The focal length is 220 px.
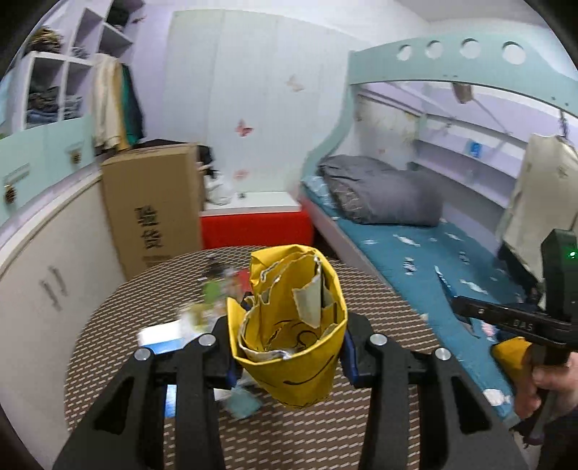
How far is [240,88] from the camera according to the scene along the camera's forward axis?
1243mm

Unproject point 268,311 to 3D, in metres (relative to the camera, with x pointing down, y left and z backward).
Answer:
(0.034, 0.010, -0.103)

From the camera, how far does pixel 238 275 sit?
265 millimetres

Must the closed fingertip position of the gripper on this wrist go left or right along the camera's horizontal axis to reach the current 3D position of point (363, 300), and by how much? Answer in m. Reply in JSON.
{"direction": "right", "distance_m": 0.127}

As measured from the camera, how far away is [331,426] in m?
0.175

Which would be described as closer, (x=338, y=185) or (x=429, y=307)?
(x=429, y=307)

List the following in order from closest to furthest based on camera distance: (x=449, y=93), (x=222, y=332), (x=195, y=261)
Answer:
(x=222, y=332) → (x=195, y=261) → (x=449, y=93)

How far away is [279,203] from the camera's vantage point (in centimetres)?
152.6

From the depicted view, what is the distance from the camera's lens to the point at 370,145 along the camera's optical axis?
173.1cm

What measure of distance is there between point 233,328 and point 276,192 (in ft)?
5.533

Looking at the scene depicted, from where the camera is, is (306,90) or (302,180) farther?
(302,180)

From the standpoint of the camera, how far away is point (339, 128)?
1581 mm

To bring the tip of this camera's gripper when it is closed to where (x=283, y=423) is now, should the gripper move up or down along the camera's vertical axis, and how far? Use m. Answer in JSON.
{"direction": "down", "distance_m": 0.158}

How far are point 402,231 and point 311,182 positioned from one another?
77.0cm

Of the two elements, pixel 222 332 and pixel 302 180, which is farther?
pixel 302 180

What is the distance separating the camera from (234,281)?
25.7cm

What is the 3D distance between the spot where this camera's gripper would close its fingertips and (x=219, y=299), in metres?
0.137

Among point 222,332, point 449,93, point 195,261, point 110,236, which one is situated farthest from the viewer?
point 449,93

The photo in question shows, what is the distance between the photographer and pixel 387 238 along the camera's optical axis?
1.184 metres

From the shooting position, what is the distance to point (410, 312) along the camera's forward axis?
33.6 centimetres

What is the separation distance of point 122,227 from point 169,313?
830 millimetres

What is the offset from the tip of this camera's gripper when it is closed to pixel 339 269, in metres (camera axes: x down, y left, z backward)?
(0.021, -0.095, -0.298)

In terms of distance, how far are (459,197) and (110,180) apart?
92.15 inches

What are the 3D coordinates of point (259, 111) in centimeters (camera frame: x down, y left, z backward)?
(-92.3, 22.3, -137.2)

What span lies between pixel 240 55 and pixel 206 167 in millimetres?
857

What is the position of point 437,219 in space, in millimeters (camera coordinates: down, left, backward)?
(-161, -1102, -1403)
